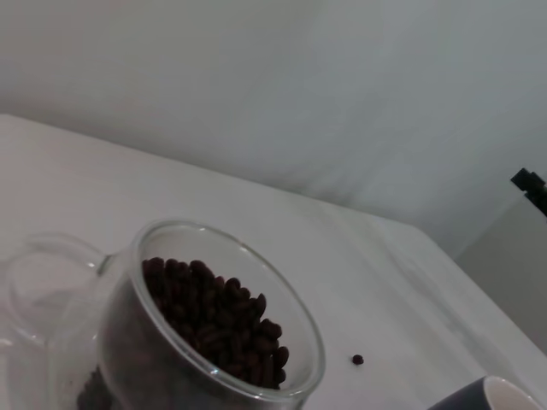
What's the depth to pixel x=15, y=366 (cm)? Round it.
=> The camera is 21 centimetres from pixel x=15, y=366.
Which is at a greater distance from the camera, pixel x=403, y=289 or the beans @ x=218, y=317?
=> That would be pixel x=403, y=289.
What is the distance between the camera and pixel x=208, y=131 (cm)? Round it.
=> 48 centimetres, roughly.
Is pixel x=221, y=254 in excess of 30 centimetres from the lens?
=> No
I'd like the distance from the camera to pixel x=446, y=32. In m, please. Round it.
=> Its depth is about 0.56 metres.
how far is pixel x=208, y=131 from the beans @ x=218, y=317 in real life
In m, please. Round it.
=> My estimate is 0.29 metres.
